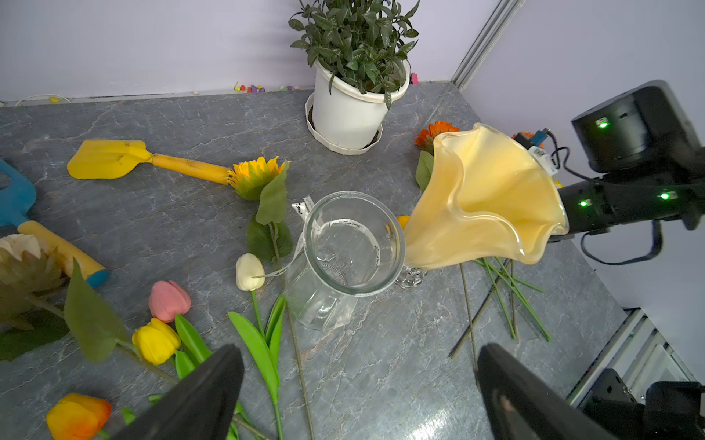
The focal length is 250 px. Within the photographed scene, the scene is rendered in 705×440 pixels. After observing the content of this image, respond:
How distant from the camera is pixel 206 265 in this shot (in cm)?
33.5

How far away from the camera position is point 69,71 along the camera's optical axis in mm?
378

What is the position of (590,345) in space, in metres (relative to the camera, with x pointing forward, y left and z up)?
(0.471, -0.448, -0.230)

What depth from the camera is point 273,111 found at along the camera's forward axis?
491 millimetres

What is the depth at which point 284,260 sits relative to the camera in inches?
14.48

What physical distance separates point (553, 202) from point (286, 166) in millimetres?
316

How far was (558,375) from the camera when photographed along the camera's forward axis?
0.421 metres

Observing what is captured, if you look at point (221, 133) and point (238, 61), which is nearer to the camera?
point (221, 133)

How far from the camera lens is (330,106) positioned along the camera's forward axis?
40.9 cm

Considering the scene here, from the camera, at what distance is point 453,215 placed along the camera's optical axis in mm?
222

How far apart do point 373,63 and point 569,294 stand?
1.872 ft

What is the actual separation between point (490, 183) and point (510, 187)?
2.1cm

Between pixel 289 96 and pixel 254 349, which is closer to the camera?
pixel 254 349

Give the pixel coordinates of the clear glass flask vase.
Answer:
(343, 267)

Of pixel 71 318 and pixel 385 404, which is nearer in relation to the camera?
pixel 71 318

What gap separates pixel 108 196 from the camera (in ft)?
1.104

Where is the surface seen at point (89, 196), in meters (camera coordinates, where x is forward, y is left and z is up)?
(0.330, 0.355, 0.025)

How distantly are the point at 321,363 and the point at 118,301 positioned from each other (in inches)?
9.98
